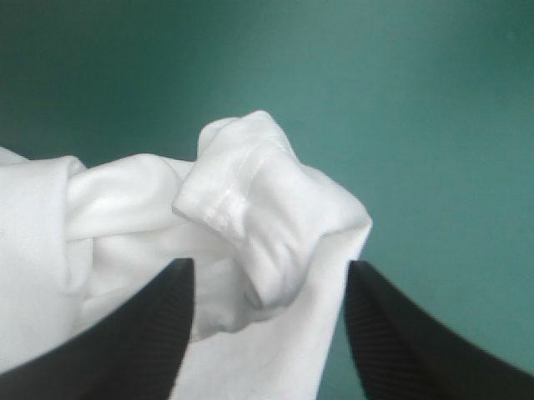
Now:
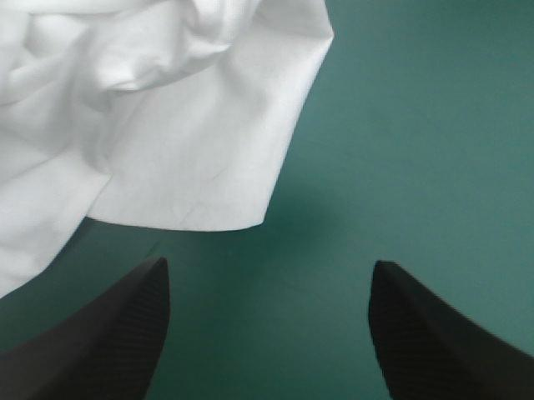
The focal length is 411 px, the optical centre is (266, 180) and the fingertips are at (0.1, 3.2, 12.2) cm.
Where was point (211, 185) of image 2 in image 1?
[264, 372]
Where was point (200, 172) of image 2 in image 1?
[253, 360]
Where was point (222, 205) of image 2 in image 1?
[275, 392]
